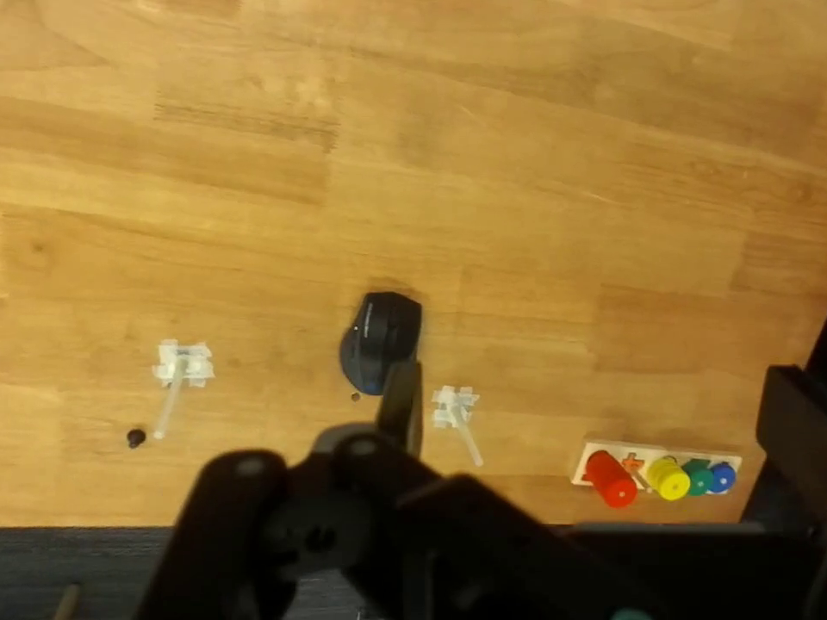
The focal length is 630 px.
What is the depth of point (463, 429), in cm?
64.4
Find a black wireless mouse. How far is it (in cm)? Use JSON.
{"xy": [383, 332], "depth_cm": 56.4}
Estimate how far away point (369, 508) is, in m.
0.105
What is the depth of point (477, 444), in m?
0.664
